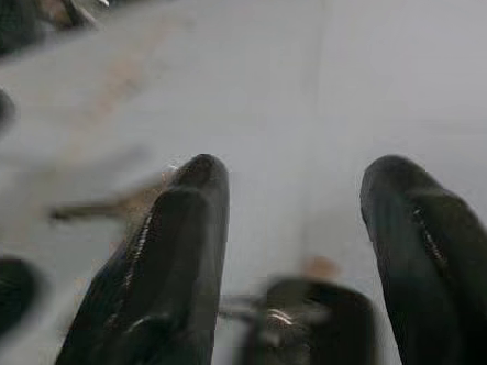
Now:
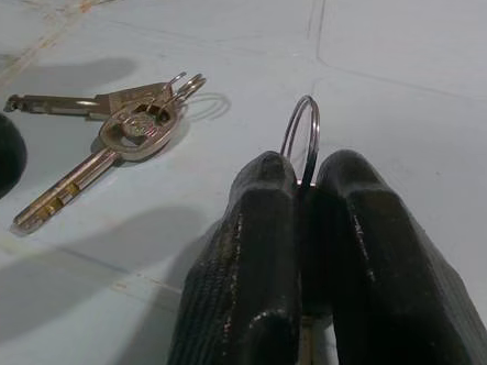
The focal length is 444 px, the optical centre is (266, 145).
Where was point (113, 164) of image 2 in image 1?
hidden
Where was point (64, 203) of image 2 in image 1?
hidden
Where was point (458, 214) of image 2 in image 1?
hidden
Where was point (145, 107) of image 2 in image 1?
hidden
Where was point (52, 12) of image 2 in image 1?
[79, 113]
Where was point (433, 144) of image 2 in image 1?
hidden
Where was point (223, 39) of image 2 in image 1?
[228, 109]
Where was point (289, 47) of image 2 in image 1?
[289, 105]
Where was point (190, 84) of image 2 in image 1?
hidden
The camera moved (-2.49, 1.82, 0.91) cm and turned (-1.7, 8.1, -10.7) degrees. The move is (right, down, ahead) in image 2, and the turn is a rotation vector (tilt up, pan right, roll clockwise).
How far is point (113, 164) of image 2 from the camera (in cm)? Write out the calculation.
In image 1: hidden, so can't triangulate
Estimated depth ≈ 13.7 cm
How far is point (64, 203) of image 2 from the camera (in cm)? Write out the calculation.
In image 1: hidden, so can't triangulate
Estimated depth ≈ 12.3 cm
